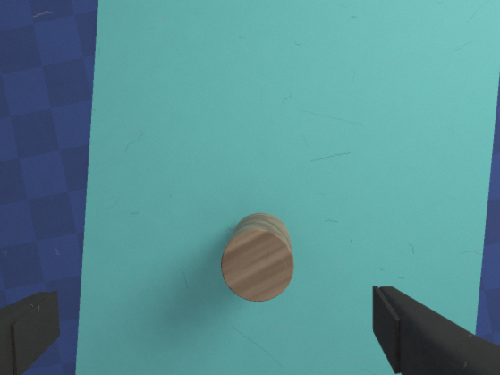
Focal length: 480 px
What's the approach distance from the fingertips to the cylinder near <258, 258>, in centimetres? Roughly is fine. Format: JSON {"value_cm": 10}
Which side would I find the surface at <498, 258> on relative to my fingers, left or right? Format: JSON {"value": "right"}
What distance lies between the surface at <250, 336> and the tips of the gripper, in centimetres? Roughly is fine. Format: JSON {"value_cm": 17}
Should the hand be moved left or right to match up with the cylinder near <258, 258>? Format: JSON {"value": "right"}
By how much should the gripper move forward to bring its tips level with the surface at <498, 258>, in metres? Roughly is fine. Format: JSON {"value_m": 0.15}
